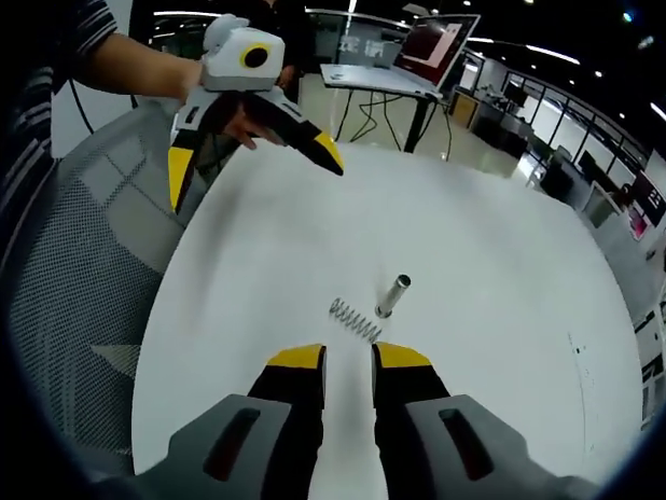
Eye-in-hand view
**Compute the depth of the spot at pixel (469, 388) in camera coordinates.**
It's 6 in away.

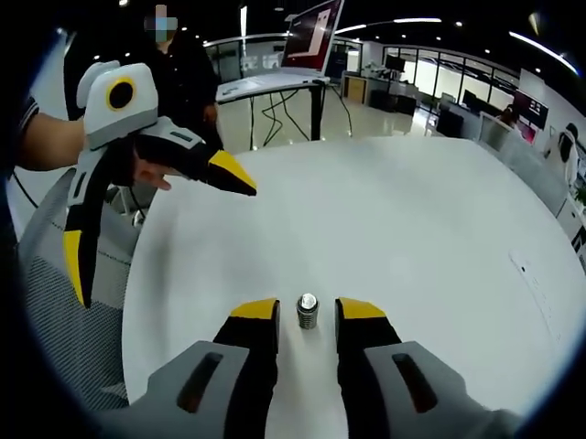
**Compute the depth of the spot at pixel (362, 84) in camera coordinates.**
It's 148 in away.

